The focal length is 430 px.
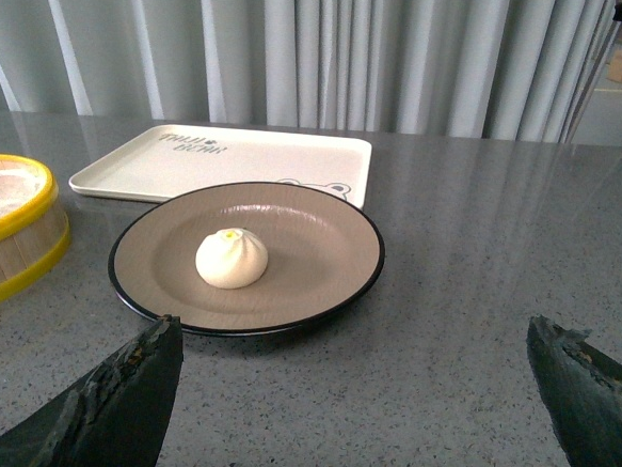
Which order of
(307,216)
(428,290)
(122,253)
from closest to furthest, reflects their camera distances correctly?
1. (122,253)
2. (428,290)
3. (307,216)

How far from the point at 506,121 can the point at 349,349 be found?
0.61 m

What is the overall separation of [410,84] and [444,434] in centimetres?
62.3

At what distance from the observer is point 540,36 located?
0.66 m

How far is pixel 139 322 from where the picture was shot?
1.101 feet

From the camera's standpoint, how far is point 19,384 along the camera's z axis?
0.28 metres

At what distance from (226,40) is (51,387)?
1.987 feet

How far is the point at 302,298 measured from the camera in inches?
12.44

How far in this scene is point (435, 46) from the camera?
27.37 inches

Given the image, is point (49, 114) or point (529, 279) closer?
point (529, 279)

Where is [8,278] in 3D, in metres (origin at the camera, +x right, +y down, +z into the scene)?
(-0.253, 0.037, 0.352)

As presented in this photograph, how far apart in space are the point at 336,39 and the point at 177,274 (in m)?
0.51

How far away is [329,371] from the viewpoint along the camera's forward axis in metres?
0.29

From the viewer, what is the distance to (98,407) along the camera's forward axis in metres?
0.07

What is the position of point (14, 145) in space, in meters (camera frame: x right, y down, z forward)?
(-0.483, -0.143, 0.686)

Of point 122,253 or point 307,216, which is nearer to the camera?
point 122,253

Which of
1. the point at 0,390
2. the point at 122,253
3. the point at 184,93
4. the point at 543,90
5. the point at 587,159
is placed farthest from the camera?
the point at 184,93

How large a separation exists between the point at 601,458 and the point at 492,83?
769mm

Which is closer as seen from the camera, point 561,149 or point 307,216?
point 307,216

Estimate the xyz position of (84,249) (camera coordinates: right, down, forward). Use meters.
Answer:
(-0.226, 0.016, 0.423)

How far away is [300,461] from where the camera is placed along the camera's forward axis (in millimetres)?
239

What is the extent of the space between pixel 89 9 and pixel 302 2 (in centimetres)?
38.6

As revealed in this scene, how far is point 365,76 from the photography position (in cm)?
72.0
